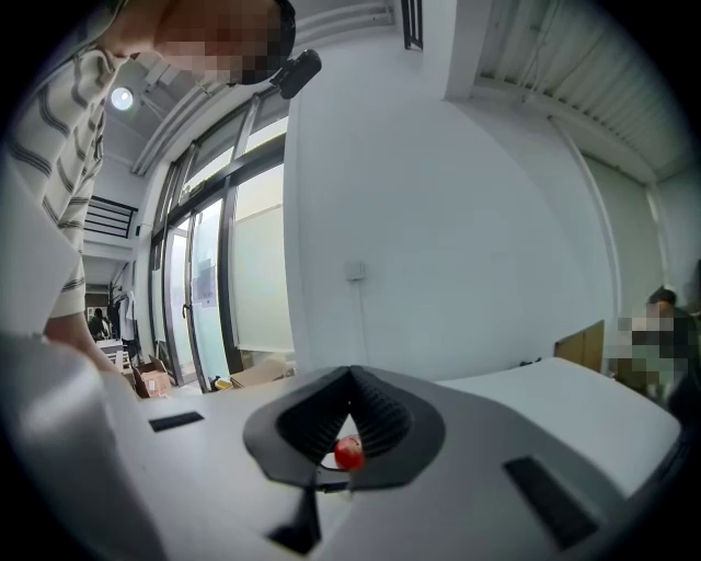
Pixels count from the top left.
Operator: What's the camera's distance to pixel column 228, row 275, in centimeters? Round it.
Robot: 133 cm.
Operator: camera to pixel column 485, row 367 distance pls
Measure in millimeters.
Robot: 606 mm.
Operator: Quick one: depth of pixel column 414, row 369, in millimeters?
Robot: 686 mm.
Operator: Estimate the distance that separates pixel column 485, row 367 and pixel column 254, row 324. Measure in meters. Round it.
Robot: 1.61 m.
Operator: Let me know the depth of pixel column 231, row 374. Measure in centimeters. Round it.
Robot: 126 cm.
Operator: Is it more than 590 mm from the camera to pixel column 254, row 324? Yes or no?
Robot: Yes.
